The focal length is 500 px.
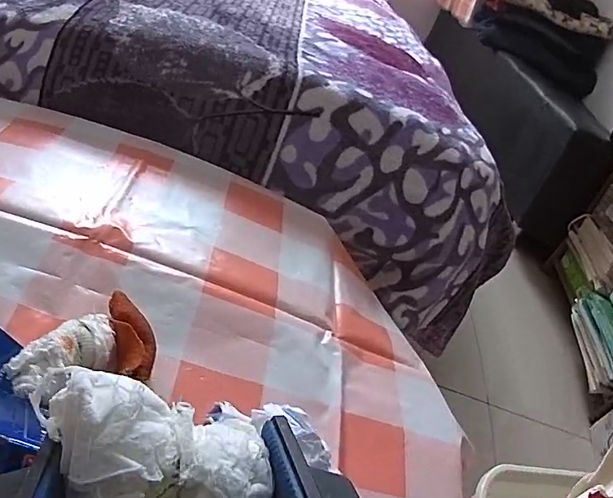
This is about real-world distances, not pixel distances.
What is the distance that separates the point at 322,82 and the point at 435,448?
1.245ft

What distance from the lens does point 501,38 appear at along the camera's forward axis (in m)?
1.564

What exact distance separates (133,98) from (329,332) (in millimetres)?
310

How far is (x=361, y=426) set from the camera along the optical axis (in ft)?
1.077

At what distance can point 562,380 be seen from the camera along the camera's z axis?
972mm

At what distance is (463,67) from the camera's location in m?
1.824

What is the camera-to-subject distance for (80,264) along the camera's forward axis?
318 mm

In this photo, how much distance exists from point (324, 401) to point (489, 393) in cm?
61.6

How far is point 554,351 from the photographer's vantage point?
3.411ft

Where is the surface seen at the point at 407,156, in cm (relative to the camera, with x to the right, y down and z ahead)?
(11.3, -10.1, 53.7)

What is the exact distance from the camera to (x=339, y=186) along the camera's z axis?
1.747 feet

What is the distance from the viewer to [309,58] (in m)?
0.590

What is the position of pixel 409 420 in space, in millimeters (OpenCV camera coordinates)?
(81, 122, 353)

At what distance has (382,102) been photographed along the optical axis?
0.553 meters

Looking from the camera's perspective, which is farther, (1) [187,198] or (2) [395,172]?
(2) [395,172]

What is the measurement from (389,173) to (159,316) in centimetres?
31.1

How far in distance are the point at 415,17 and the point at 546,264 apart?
1543mm

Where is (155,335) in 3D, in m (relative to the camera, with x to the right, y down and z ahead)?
(-0.092, 0.053, 0.293)

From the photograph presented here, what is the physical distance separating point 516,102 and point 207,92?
1.192 metres

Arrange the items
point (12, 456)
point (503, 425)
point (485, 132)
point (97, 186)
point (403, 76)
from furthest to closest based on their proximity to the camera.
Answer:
point (485, 132), point (503, 425), point (403, 76), point (97, 186), point (12, 456)

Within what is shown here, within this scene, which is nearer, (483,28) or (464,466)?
(464,466)

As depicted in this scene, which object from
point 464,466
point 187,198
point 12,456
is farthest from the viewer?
point 187,198
